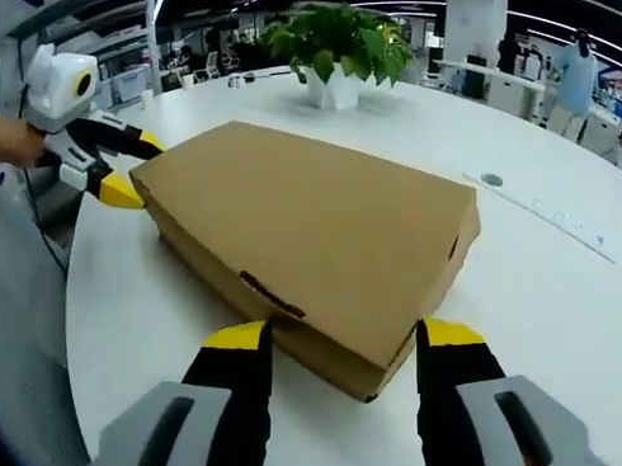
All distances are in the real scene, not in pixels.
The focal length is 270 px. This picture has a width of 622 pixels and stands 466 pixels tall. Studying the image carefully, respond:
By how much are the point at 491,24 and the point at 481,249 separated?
18.435 ft

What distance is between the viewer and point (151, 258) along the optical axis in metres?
0.268

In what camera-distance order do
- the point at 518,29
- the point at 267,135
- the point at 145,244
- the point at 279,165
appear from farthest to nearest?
the point at 518,29
the point at 145,244
the point at 267,135
the point at 279,165

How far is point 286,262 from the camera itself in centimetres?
12.7

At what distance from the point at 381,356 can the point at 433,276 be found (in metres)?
0.047

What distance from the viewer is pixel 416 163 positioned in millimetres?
393

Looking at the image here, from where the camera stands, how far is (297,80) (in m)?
1.041

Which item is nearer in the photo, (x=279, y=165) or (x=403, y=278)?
(x=403, y=278)

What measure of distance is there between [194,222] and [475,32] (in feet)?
19.028

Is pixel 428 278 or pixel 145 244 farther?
pixel 145 244

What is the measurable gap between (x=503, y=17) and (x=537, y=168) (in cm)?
581.8

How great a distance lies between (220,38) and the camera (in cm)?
455.9

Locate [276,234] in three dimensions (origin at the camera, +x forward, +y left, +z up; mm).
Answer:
(142, 19, -1)

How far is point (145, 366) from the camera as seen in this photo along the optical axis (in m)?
0.173

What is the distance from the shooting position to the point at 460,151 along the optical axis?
424 mm

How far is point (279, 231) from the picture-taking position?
143mm

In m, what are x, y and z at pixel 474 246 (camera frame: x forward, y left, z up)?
(0.248, -0.173, -0.019)

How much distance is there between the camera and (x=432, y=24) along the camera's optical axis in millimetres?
4124

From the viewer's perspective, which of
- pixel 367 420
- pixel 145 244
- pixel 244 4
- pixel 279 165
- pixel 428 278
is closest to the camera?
pixel 428 278

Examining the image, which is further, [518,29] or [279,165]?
[518,29]

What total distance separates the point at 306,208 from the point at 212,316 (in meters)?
0.133

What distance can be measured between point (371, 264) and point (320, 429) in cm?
11.9

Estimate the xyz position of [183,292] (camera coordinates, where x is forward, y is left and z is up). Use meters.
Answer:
(0.233, 0.123, -0.059)
